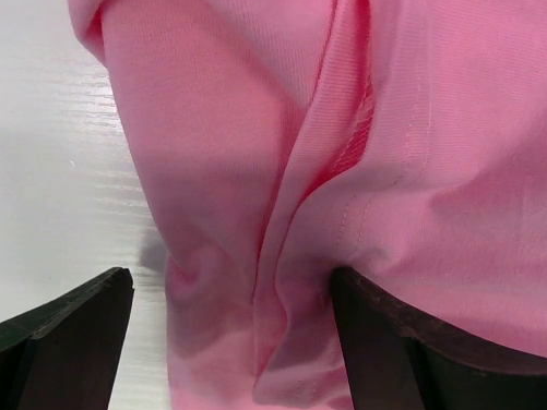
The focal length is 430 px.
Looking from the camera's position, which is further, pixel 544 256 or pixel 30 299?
pixel 30 299

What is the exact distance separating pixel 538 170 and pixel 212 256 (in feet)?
0.337

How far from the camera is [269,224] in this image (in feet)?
0.443

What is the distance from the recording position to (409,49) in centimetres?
11.9

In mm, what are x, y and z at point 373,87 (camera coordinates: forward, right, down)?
(122, 28, -32)

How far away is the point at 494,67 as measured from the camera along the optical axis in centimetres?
12.5

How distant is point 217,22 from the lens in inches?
4.70

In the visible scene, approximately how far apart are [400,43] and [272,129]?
4.1cm

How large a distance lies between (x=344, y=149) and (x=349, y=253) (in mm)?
34

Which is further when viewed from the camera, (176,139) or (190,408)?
(190,408)

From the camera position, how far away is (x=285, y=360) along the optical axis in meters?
0.148

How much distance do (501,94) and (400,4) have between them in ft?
0.130

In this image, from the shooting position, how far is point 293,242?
135 millimetres

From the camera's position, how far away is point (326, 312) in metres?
0.149

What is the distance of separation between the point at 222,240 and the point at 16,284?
0.088m

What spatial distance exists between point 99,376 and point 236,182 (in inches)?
2.69

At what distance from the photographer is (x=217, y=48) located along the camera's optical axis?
12.2cm

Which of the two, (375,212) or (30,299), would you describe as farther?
(30,299)

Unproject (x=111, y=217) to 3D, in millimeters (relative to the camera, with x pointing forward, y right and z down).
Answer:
(148, -57, 4)

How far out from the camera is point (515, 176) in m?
0.132

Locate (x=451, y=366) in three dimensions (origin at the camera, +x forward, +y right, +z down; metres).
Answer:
(0.066, 0.027, 0.025)
